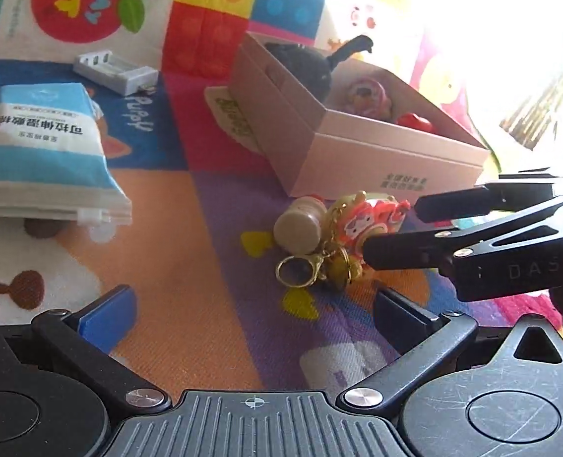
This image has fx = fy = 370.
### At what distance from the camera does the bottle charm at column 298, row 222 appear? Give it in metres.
0.199 m

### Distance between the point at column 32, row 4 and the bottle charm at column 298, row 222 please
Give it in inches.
14.4 in

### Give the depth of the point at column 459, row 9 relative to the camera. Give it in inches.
22.3 in

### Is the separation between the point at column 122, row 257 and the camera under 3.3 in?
No

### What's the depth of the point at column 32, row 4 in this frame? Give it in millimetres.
275 mm

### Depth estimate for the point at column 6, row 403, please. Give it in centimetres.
4.9 cm

